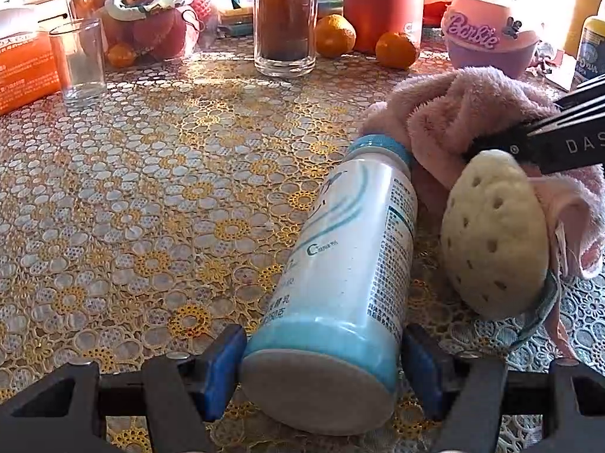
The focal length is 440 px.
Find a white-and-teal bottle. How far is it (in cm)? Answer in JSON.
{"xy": [320, 363], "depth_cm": 11.7}
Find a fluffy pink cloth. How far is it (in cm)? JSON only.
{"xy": [435, 115], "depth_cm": 21.9}
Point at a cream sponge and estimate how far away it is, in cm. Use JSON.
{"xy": [494, 235], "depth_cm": 16.0}
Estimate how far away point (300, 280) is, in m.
0.140
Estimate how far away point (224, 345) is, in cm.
11.7
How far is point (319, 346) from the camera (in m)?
0.117
